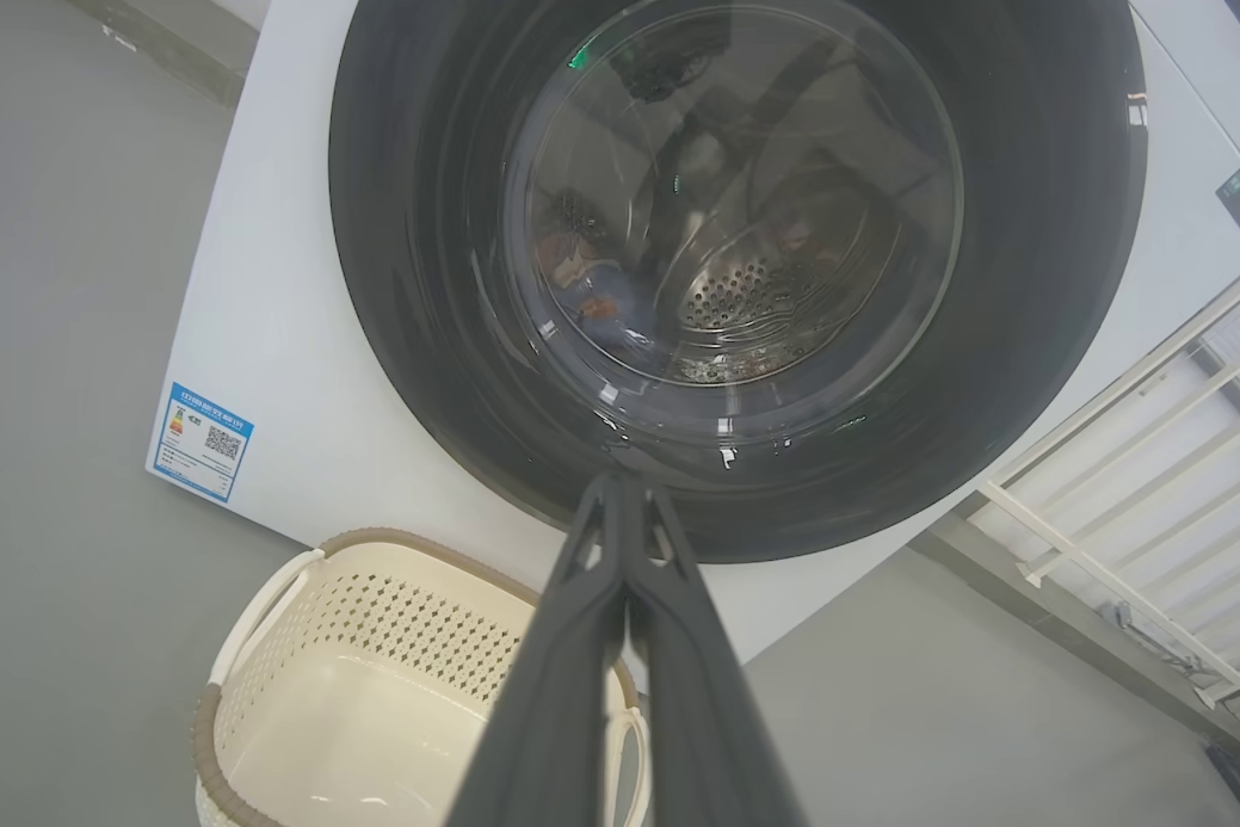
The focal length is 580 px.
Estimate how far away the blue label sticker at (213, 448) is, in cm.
44.4
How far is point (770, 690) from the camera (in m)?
0.75
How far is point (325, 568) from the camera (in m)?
0.40
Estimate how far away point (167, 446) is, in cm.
46.0
